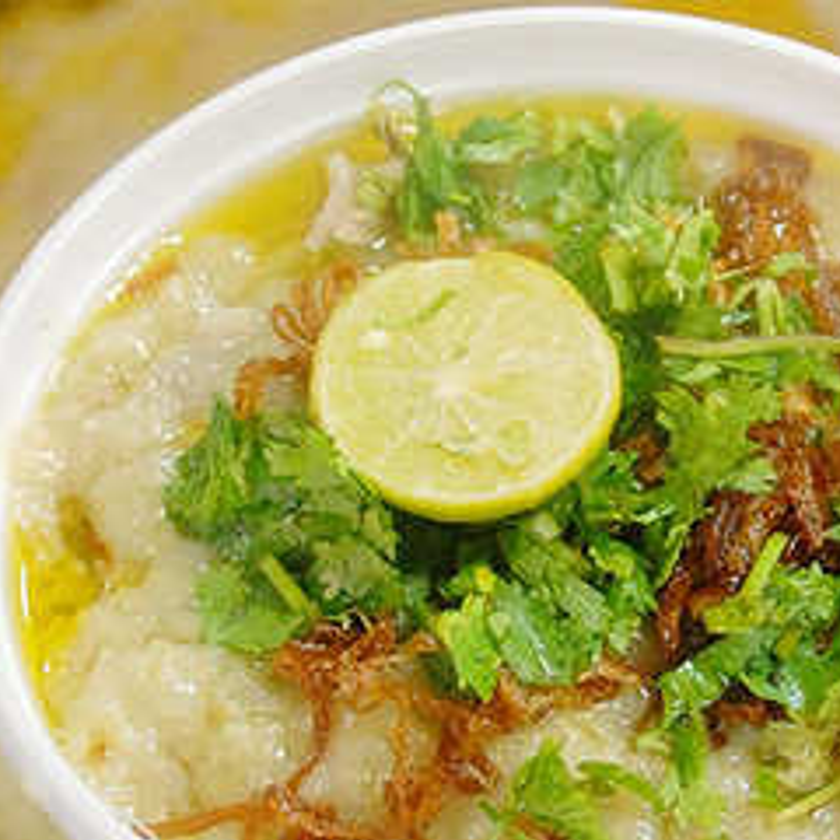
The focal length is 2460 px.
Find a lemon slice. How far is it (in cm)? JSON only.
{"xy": [467, 383], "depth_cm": 23.1}
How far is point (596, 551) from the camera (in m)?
0.234
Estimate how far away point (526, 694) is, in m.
0.232
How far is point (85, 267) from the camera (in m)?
0.263
